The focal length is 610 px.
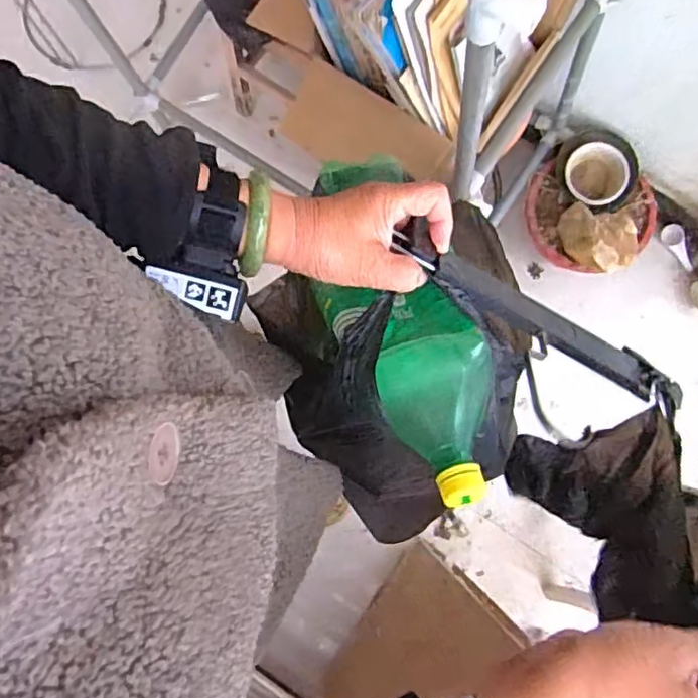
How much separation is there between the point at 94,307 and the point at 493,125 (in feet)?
2.455

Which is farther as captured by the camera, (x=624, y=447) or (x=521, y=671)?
(x=624, y=447)

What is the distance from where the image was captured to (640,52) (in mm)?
1016

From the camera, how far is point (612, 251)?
108.5 centimetres

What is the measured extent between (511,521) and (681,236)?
719mm

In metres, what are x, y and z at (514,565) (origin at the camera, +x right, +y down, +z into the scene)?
(0.330, 0.432, 1.211)

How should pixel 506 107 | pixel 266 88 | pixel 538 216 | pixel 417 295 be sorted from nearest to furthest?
pixel 417 295
pixel 506 107
pixel 538 216
pixel 266 88

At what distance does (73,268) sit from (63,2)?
5.155 ft

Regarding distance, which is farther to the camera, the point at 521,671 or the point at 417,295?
the point at 417,295

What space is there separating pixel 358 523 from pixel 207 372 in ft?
3.414

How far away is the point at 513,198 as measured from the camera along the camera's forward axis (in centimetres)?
121.2

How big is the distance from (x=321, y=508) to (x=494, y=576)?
86.1 cm

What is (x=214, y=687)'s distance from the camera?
0.218 m

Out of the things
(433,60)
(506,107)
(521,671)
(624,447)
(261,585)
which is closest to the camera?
(261,585)

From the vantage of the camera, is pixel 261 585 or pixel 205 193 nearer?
pixel 261 585

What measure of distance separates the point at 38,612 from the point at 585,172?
122.6 cm

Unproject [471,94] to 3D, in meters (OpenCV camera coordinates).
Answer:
(0.114, -0.237, 0.560)

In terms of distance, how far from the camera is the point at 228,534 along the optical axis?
257 millimetres

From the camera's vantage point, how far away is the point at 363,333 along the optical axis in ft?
1.465

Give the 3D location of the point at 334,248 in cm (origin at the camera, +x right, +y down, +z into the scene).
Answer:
(-1.0, -6.9, 42.0)

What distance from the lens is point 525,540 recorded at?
49.11 inches

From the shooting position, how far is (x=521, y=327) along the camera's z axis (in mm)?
466

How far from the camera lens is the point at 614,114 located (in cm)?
115.4
